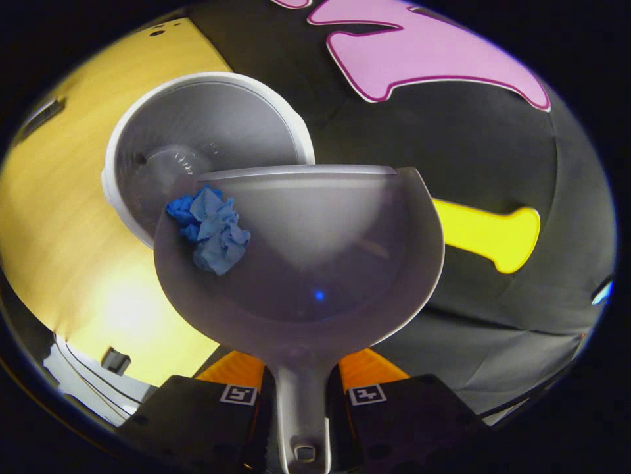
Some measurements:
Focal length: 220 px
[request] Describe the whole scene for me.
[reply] A gripper is holding a grey dustpan with crumpled blue paper in it, next to a round white and grey bin. Below are a light wood surface on the left and a dark cloth with pink and yellow shapes on the right. The view is a fisheye with dark edges.
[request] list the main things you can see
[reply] dustpan, crumpled blue paper, round bin, gripper fingers, dark cloth
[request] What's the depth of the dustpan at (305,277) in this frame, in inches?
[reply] Approximately 6.4 inches.
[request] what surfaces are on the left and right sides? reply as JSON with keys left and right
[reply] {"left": "light wood surface", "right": "black cloth with pink and yellow shapes"}
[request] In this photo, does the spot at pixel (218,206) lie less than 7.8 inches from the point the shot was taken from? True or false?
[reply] true
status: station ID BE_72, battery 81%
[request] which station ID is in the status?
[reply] BE_72
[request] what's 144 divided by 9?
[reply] 16
